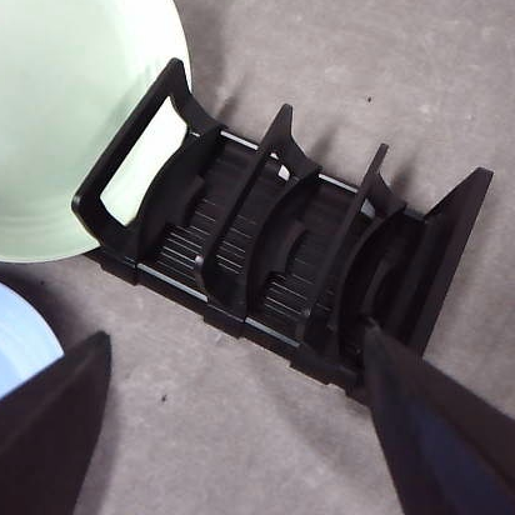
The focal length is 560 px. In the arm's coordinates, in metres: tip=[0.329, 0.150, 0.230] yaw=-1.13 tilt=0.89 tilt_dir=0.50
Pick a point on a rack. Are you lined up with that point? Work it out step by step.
Rack: at (288, 254)
Spot straight below the gripper: (259, 458)
Error right in the image ≈ 0.018 m
Error up in the image ≈ 0.106 m
Image right, in the arm's axes = (cos(yaw), sin(yaw)) = (cos(-1.13), sin(-1.13)) = (0.427, -0.904)
Image up, in the arm's axes = (-sin(yaw), cos(yaw)) = (0.904, 0.427)
Move = error right × image right + error up × image up = 0.018 × (0.427, -0.904) + 0.106 × (0.904, 0.427) = (0.104, 0.029) m
New position = tip + move = (0.329, 0.150) + (0.104, 0.029) = (0.433, 0.179) m
Distance to move = √(0.104² + 0.029²) = 0.108 m
Lined up (within 0.02 m)? 0.108 ≥ 0.02, so no
